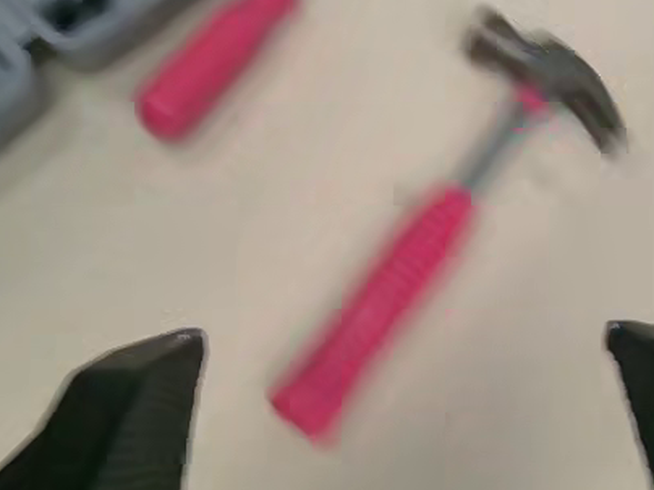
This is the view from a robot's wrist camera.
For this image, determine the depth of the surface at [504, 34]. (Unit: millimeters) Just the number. 260
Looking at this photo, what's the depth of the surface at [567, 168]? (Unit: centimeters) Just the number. 25.7
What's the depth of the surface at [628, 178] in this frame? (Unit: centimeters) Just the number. 25.6
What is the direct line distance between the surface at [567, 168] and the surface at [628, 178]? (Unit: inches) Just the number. 1.0
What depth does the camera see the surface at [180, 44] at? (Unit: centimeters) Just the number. 27.8
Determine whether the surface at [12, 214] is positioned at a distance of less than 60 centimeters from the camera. yes
